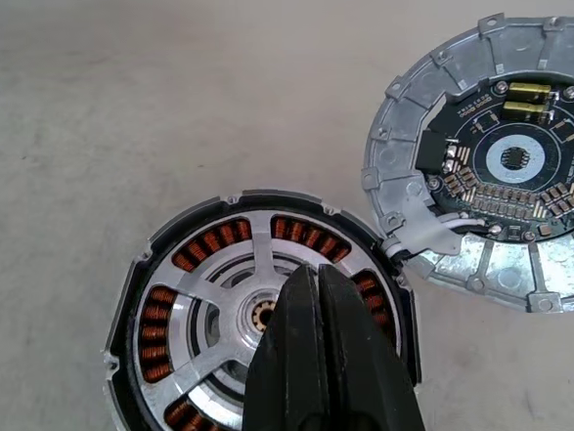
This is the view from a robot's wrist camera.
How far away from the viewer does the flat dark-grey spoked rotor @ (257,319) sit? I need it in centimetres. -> 10.1 centimetres.
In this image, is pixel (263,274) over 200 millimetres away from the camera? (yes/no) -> No
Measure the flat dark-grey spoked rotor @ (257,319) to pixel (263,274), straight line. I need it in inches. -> Close to 0.5 inches.
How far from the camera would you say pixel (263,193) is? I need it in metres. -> That's 0.118 metres.
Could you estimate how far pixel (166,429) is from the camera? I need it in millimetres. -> About 89 millimetres from the camera.
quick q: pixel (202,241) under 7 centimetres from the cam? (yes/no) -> No
